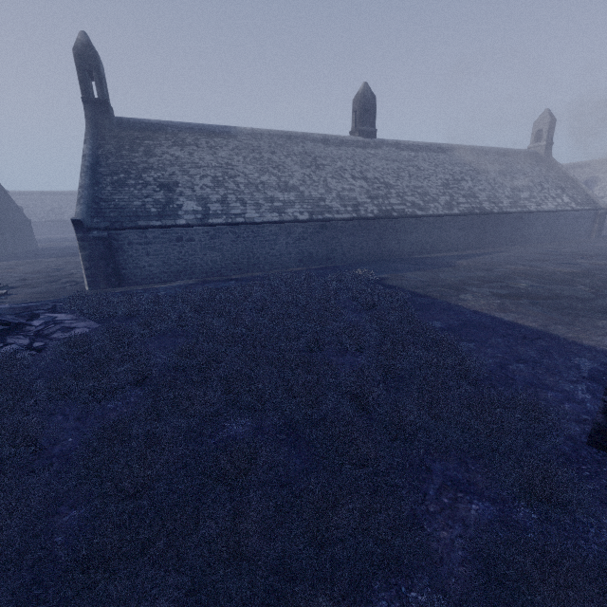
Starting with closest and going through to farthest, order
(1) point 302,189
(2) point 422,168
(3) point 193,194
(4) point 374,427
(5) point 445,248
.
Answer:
(4) point 374,427 → (3) point 193,194 → (1) point 302,189 → (5) point 445,248 → (2) point 422,168

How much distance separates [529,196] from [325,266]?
855 inches

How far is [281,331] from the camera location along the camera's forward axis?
833 cm

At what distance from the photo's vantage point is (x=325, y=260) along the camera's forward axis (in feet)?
63.8

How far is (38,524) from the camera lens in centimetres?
327

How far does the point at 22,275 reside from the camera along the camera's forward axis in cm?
1878

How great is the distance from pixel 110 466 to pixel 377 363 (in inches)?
187

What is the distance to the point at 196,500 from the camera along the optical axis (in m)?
3.53

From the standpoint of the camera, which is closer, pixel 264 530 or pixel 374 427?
pixel 264 530

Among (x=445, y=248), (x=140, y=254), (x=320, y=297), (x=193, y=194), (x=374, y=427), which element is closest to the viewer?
(x=374, y=427)

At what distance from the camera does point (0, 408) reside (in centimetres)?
491

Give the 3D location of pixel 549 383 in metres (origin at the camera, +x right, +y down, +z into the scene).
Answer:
(4.78, 1.56, 5.89)

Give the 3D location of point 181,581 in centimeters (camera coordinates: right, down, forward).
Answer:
(-106, 243, 264)

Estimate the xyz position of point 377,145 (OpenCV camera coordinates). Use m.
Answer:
(6.26, -13.28, 25.53)

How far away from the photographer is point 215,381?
18.4 ft

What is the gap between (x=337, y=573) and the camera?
8.43ft

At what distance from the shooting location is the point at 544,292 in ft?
39.5

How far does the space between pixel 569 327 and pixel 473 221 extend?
58.2 ft

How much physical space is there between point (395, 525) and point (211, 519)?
1.84 m

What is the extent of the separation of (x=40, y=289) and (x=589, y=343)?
21363 millimetres

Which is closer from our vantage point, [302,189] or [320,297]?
[320,297]

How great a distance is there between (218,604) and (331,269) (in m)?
16.2
